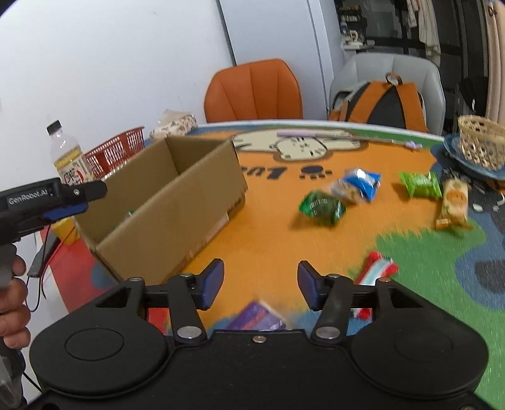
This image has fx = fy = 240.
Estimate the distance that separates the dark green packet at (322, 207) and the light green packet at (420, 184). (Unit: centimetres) 14.7 centimetres
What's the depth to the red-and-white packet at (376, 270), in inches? 7.6 inches
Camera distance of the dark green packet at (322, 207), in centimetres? 26.1 centimetres
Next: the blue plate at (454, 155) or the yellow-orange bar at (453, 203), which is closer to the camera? the yellow-orange bar
